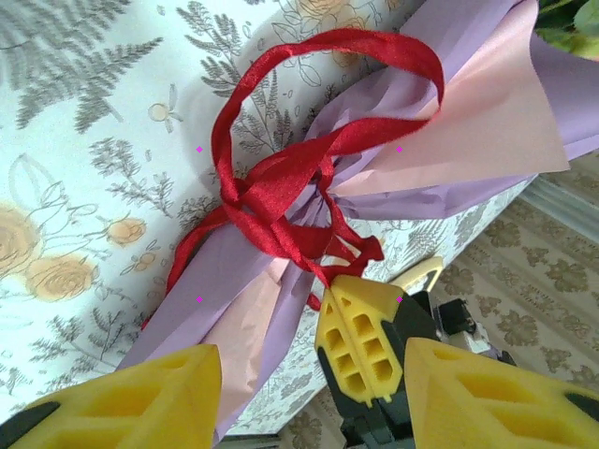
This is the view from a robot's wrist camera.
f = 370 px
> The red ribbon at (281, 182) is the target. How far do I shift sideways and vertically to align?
Left by 0.012 m; up by 0.018 m.
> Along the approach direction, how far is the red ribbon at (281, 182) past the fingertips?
Approx. 0.084 m.
